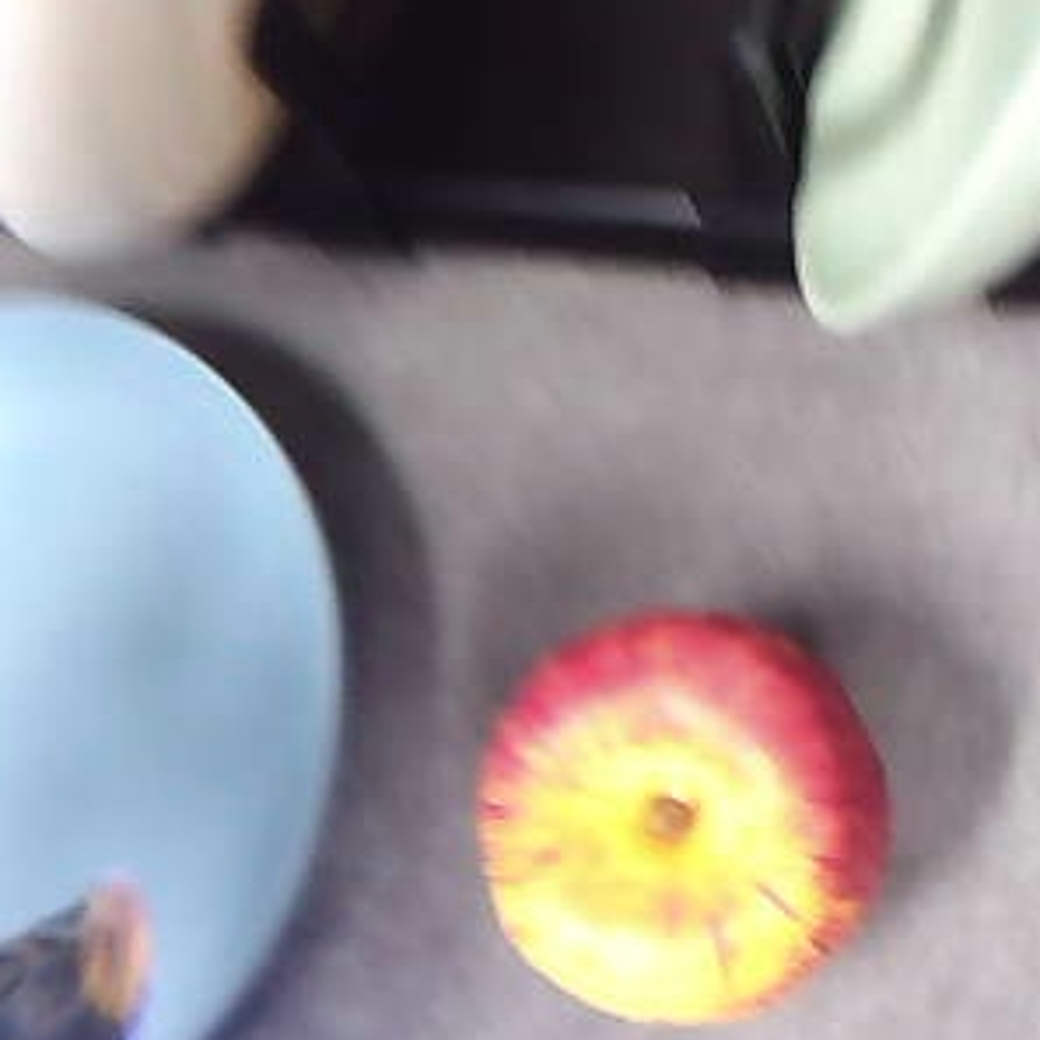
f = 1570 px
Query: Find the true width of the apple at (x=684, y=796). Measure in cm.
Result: 6.9 centimetres.
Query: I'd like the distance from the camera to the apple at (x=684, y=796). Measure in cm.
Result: 26.0 centimetres.
